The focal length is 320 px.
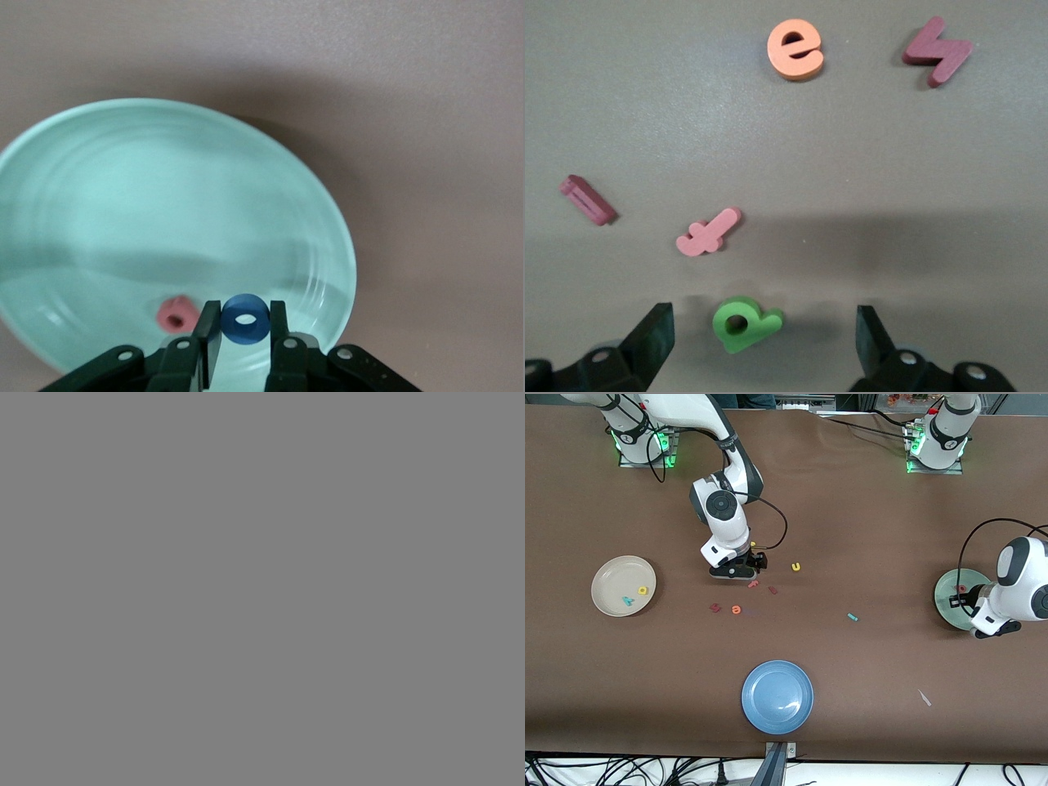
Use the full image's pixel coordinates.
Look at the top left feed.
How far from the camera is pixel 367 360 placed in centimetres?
10.5

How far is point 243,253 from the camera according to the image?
0.185m

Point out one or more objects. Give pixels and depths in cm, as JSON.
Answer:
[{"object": "green plate", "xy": [121, 188], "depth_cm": 17.0}]

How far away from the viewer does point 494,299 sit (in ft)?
0.650

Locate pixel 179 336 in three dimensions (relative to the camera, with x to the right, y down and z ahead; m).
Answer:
(-0.034, 0.055, 0.126)

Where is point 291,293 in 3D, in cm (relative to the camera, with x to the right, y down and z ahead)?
(1.7, 5.7, 19.3)

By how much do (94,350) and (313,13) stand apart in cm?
23.5

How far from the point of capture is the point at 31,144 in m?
0.140

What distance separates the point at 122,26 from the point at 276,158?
3.57 inches

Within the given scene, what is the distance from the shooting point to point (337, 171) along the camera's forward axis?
0.546 feet

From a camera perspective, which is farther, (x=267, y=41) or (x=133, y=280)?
(x=133, y=280)

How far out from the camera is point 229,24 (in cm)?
13.9

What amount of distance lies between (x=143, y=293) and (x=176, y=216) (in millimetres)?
60

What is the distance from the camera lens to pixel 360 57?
0.144 metres

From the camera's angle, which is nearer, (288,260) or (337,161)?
(337,161)

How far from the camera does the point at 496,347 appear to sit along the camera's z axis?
0.215 metres

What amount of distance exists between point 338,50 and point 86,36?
115 millimetres

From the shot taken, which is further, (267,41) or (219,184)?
(219,184)
